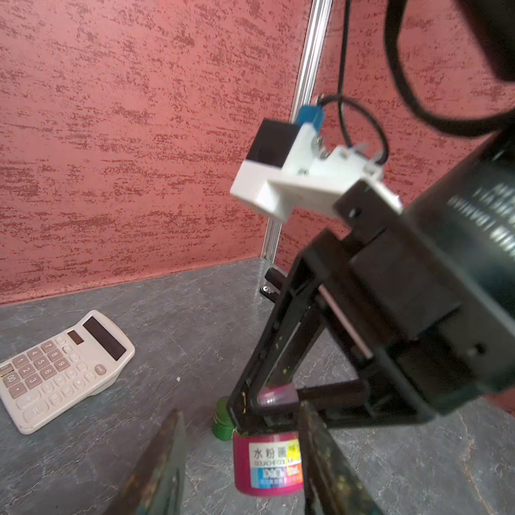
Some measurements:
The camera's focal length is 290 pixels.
(1) In the gripper frame, how far must I translate up or down so I'm aligned with the printed label (m)? A rough figure will do.
Solution: down by 0.03
(2) Is the gripper currently to the right of the printed label, so that it must move left? Answer yes or no.
Solution: No.
(3) Measure the gap from the fingertips to the white calculator. Use m. A rough figure will do. Digits only.
Solution: 0.38
(4) please estimate depth for the printed label
Use m. A rough figure will do. Digits only.
Solution: 0.12
